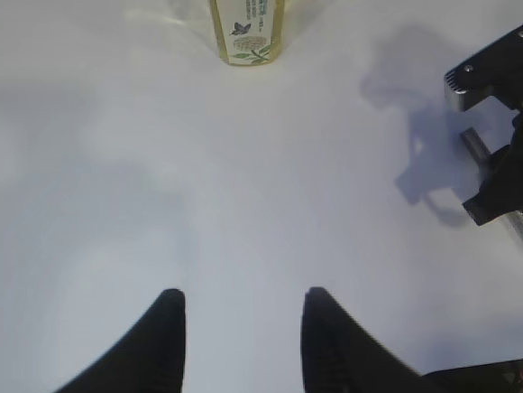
[request] Would the hand remain short of the yellow-green bottle following a 110 mm forward move along its axis? Return a boolean.
[reply] true
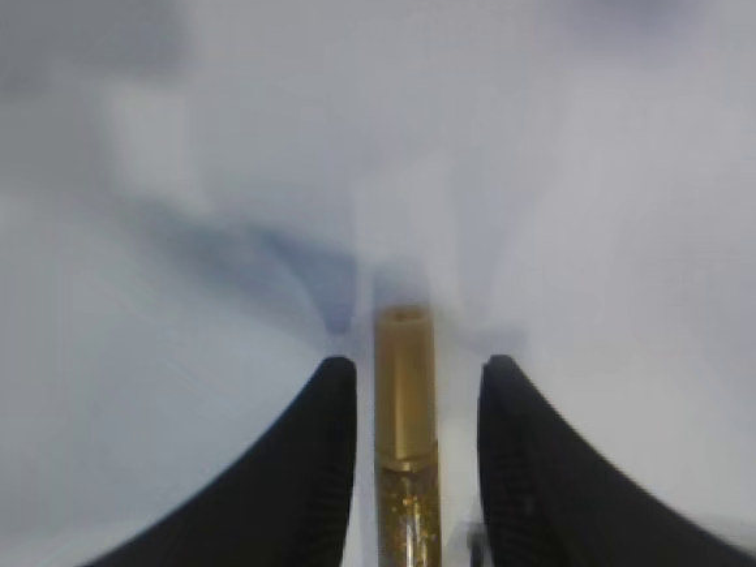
[request] Would the hand remain short of the gold glue tube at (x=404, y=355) following a 25 mm forward move along its axis? Return a boolean.
[reply] false
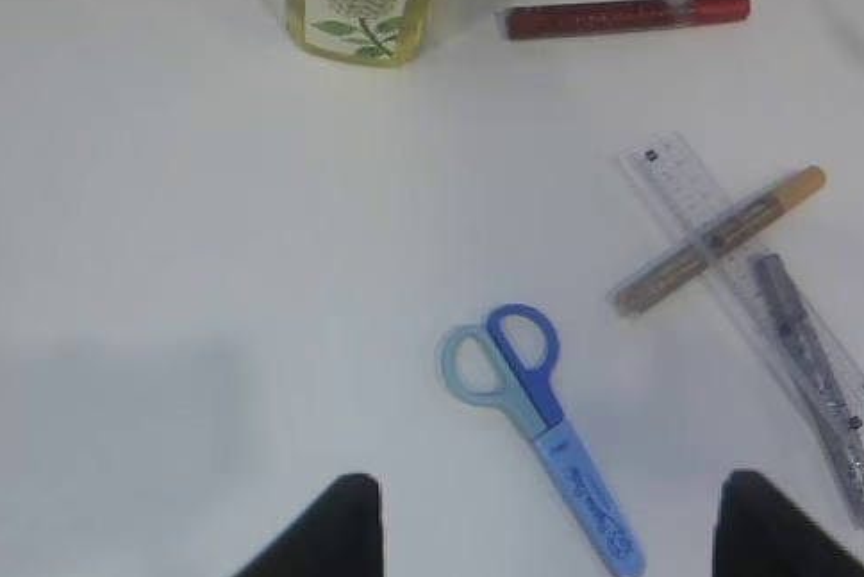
[request] Would the hand remain short of the blue scissors following a 400 mm forward move along its axis? Return a boolean.
[reply] false
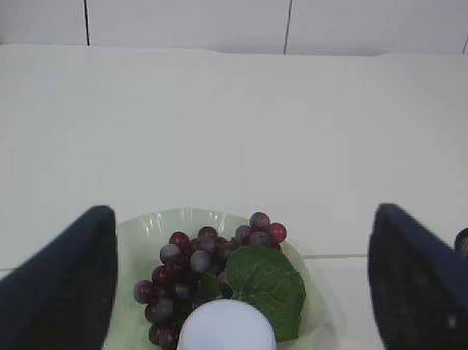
[request] Would the hand remain short of the plate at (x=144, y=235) following a 150 mm forward move along its axis? Return a boolean.
[reply] true
